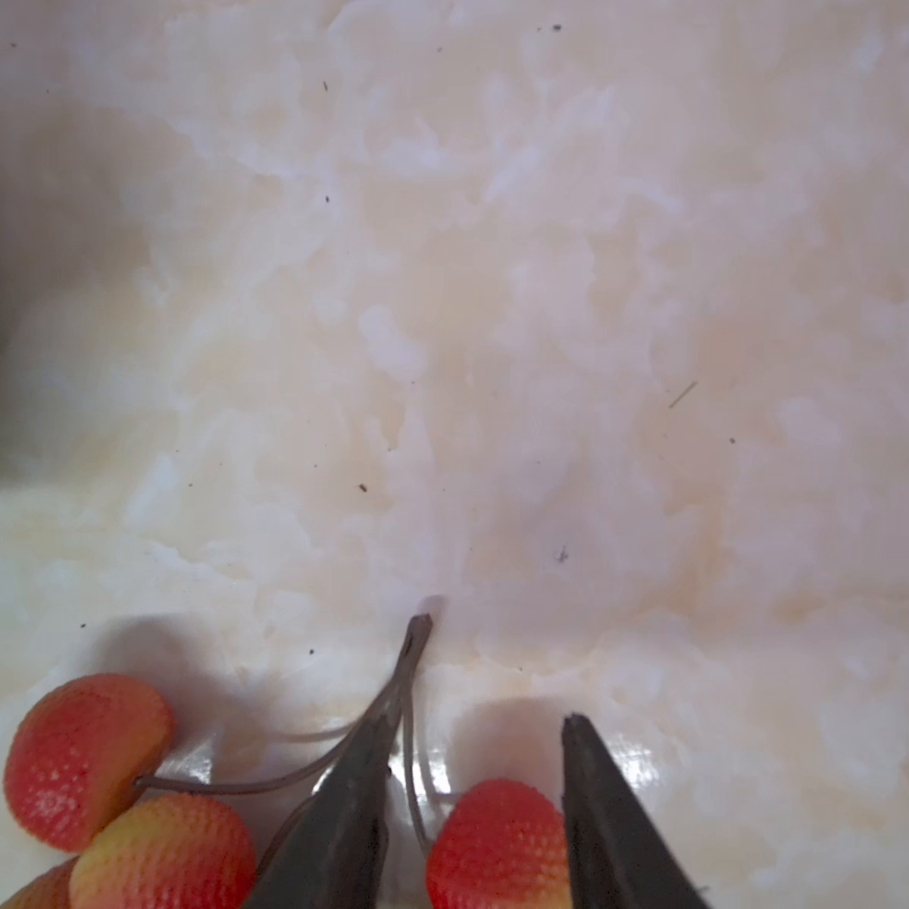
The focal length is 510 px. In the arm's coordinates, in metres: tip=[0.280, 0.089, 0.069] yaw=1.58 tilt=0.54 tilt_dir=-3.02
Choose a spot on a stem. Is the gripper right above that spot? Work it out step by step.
Stem: pixel (413, 650)
Spot straight below the gripper: (478, 646)
Error right in the picture ≈ -0.019 m
Error up in the picture ≈ -0.001 m
Picture right, in the arm's axes = (cos(yaw), sin(yaw)) = (cos(1.58), sin(1.58)) = (-0.009, 1.000)
Picture up, in the arm's axes = (-sin(yaw), cos(yaw)) = (-1.000, -0.009)
Move = error right × picture right + error up × picture up = -0.019 × (-0.009, 1.000) + (-0.001) × (-1.000, -0.009) = (0.001, -0.019) m
Target = tip + move = (0.280, 0.089) + (0.001, -0.019) = (0.281, 0.070) m
Length of the move = √(0.001² + (-0.019)²) = 0.019 m
Lined up (within 0.02 m)? 0.019 < 0.02, so yes
